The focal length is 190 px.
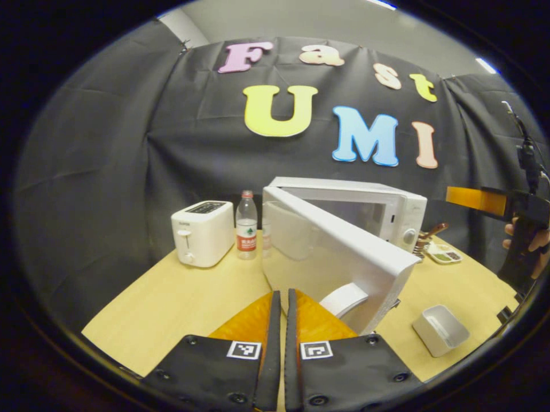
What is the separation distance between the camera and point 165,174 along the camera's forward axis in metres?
0.78

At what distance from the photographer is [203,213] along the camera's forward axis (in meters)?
0.51

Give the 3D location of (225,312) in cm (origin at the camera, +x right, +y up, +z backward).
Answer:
(-11.0, -25.6, -32.0)

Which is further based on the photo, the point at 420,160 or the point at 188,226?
the point at 420,160

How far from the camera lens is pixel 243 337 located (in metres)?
0.07

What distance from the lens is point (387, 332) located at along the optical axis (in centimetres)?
22.9

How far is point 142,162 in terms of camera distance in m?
0.71

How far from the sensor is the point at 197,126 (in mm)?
741

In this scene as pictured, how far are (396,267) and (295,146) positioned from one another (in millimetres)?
766

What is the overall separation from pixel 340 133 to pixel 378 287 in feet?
2.73

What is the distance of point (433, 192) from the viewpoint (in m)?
0.77

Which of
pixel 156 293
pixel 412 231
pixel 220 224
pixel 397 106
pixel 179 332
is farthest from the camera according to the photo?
pixel 397 106

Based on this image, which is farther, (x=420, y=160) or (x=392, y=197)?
(x=420, y=160)

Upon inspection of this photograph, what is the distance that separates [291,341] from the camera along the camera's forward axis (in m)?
0.07

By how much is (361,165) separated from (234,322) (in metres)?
0.88

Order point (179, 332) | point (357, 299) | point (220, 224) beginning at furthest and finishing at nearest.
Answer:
point (220, 224) > point (179, 332) > point (357, 299)

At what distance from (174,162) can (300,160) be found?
1.968ft

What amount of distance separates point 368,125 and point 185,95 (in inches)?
37.97

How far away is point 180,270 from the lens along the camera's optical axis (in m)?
0.46

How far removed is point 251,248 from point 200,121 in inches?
27.25

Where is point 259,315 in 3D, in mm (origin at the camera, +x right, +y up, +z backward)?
(-11, -80, -99)

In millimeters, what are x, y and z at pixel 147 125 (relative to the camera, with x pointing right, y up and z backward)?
(-666, 475, -685)

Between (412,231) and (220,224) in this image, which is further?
(220,224)
